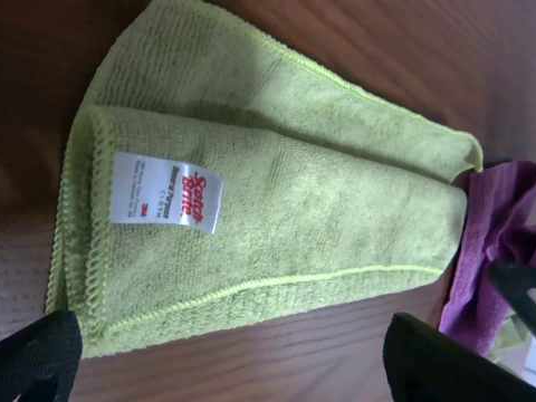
The camera sees the white tag at (165, 190) at a depth of 11.8 centimeters.
To grasp the white tag at (165, 190), the gripper must open about 2.0 centimeters.
